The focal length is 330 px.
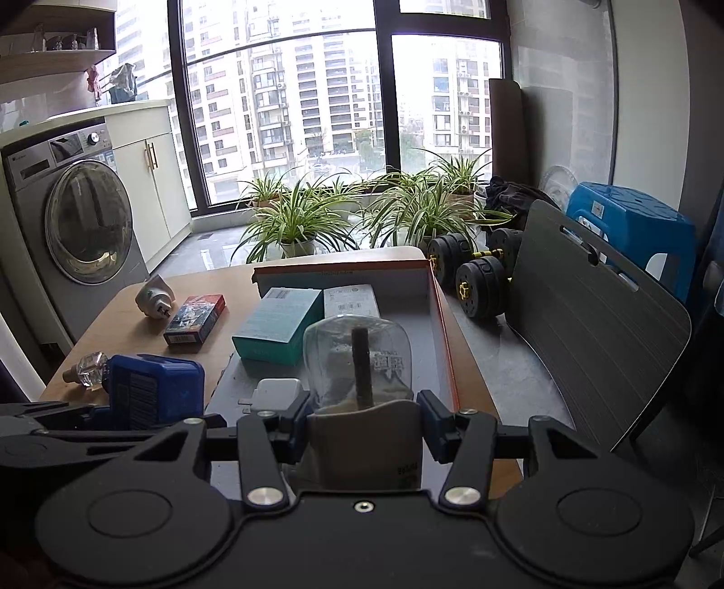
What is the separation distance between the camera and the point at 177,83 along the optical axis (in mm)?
1438

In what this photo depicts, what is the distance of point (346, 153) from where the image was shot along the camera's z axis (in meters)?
1.81

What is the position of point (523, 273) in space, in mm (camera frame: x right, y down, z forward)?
(446, -126, 868)

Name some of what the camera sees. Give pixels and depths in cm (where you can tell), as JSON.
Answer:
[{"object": "clear bottle", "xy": [358, 363]}, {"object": "blue stool", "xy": [629, 227], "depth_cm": 50.2}, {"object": "washing machine", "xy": [77, 218]}, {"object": "white adapter", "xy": [276, 394], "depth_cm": 27.1}]

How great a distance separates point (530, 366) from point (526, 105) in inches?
57.32

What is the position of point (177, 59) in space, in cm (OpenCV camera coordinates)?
(-113.0, -156.2, 134.6)

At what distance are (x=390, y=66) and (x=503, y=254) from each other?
1.26 metres

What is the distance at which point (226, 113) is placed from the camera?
1.62 metres

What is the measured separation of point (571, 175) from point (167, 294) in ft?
4.99

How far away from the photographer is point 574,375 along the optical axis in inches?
25.65

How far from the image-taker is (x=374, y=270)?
41.4 centimetres

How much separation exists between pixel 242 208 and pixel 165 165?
568 millimetres

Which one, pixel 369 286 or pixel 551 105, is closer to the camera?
pixel 369 286

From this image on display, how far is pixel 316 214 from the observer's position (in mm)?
1314

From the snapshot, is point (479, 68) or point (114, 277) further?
point (479, 68)

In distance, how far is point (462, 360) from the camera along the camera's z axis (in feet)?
0.98

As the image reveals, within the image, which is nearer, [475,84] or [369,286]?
[369,286]

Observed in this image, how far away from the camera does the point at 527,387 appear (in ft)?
2.52
